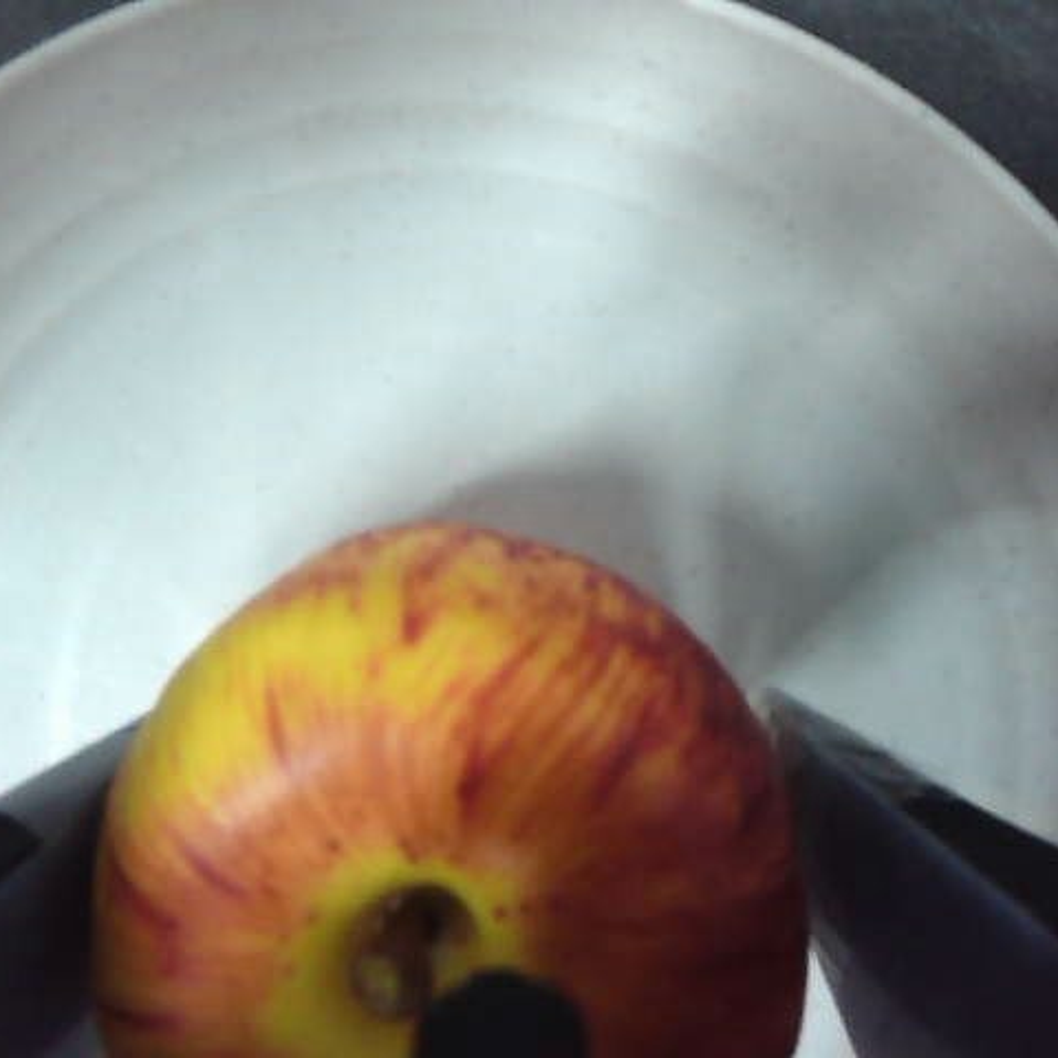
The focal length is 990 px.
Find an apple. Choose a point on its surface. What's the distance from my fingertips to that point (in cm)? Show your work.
Where the fingertips would meet: pixel (484, 717), depth: about 13.4 cm
Apple: pixel (450, 759), depth: about 8.3 cm
Forward = object depth - fingertip depth = 8.3 - 13.4 = -5.1 cm
Right of the fingertips: about -0.3 cm
Down from the fingertips: about -0.6 cm
Distance = sqrt(forward^2 + right^2 + down^2) = sqrt((-5.1)^2 + (-0.3)^2 + (-0.6)^2) = 5.1 cm
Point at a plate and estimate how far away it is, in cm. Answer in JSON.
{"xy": [239, 285], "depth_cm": 14.3}
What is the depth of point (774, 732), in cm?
12.8
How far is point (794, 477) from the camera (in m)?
0.142
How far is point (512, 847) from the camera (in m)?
0.082
